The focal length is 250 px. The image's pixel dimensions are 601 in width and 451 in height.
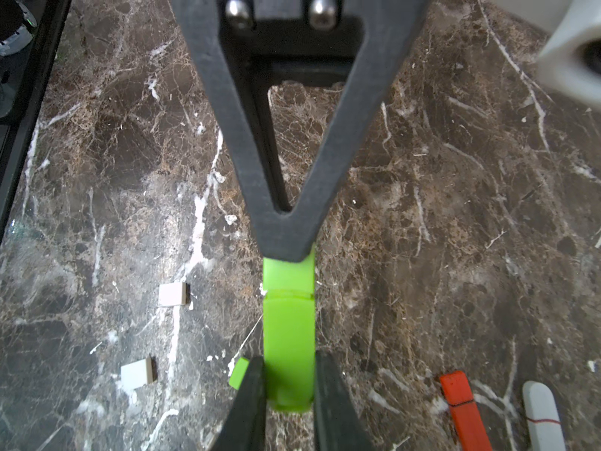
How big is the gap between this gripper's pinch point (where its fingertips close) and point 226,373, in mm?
113

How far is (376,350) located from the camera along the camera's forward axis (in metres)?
0.192

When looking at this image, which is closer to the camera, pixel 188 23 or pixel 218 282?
pixel 188 23

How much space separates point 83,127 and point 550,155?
0.450 meters

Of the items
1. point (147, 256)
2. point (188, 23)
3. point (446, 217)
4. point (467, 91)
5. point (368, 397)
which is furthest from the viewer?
point (467, 91)

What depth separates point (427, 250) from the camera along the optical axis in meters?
0.217

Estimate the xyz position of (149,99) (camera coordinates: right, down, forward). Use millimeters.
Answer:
(-153, -119, 249)

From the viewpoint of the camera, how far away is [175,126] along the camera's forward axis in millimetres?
240

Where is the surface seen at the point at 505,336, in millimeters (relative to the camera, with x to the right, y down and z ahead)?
(157, 80, 200)

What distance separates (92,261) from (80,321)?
0.141 ft

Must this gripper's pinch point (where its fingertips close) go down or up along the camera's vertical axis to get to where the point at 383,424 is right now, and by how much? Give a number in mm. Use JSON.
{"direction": "down", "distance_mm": 79}

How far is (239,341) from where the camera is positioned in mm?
189

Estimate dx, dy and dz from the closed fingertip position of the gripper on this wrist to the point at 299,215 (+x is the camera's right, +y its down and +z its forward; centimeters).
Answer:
(0.2, -5.3, -1.7)

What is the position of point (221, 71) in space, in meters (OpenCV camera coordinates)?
(-0.021, -0.039, 0.067)

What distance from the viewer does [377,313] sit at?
200 mm

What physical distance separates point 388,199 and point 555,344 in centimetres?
16.1

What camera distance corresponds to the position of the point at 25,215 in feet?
0.686

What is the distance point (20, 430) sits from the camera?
0.545ft

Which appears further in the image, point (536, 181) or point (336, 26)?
point (536, 181)

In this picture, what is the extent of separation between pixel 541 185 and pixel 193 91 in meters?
0.345

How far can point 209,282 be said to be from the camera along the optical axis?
20.0 cm

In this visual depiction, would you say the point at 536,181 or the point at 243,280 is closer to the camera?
the point at 243,280

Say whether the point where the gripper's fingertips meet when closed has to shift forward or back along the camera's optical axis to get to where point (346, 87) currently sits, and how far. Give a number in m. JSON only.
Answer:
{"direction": "back", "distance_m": 0.031}

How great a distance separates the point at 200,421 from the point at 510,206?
30.0cm

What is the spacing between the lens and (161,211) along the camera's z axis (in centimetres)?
21.5

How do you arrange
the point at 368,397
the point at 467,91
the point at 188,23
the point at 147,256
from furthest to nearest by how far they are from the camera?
the point at 467,91 > the point at 147,256 > the point at 368,397 > the point at 188,23

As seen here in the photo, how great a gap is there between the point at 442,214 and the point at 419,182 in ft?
0.110
